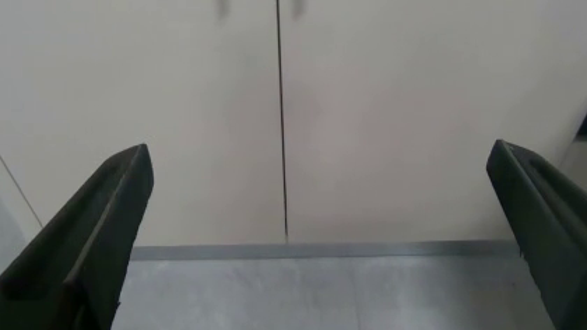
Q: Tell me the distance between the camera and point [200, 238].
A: 754 millimetres
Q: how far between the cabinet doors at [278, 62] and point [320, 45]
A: 53 millimetres
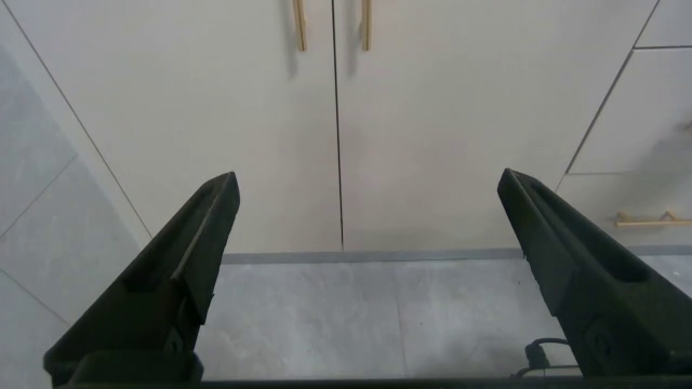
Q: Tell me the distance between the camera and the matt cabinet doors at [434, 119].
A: 542 millimetres
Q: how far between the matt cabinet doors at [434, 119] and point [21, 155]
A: 597 millimetres
